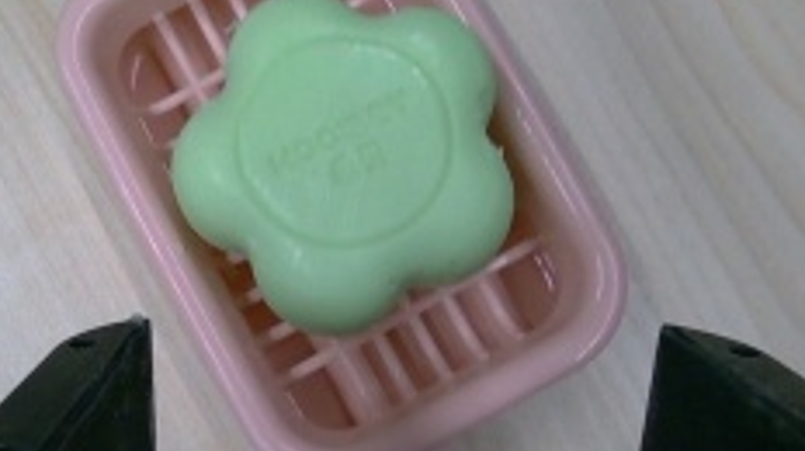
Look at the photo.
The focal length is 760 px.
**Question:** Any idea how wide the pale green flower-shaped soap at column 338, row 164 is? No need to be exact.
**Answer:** around 6 cm

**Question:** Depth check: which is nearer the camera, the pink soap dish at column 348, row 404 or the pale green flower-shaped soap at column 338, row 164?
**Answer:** the pale green flower-shaped soap

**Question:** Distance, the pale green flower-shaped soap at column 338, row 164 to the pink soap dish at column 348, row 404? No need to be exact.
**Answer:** around 5 cm

